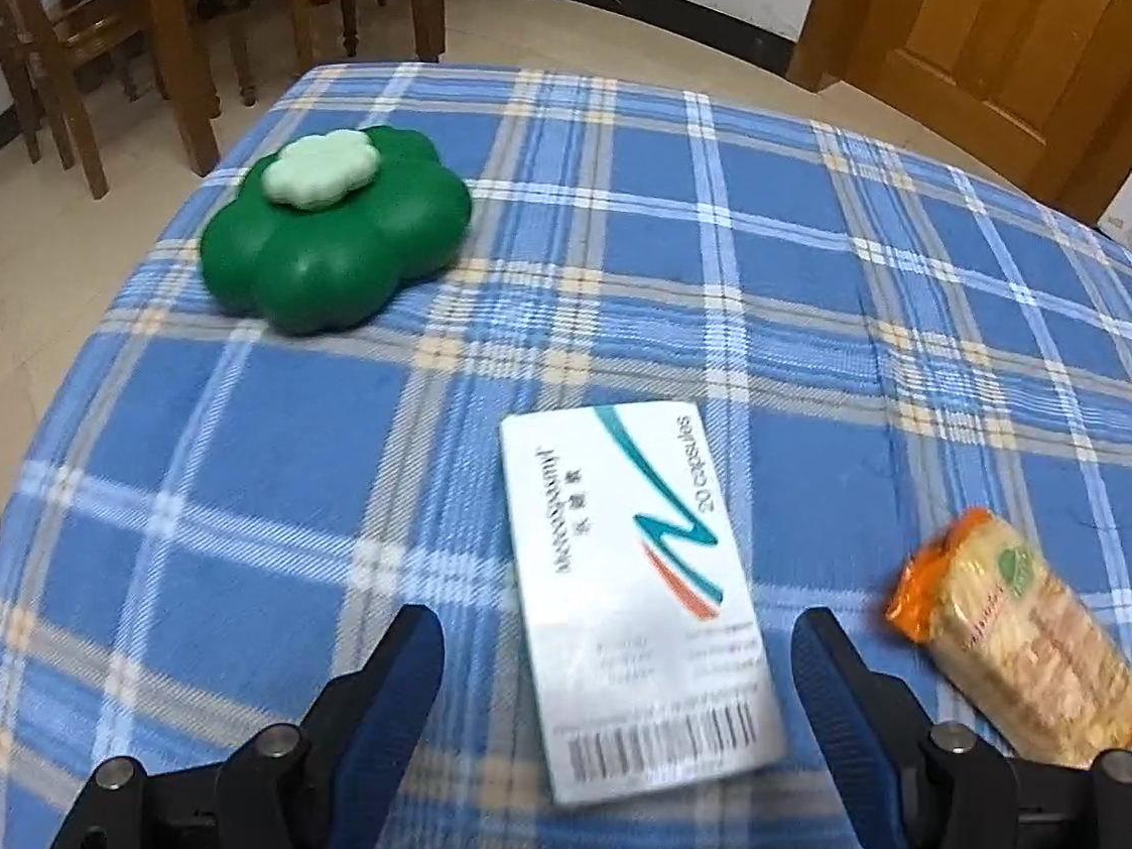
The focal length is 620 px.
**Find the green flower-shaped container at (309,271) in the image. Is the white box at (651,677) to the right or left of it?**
right

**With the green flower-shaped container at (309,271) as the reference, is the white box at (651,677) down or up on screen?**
down

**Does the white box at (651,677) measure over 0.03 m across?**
yes

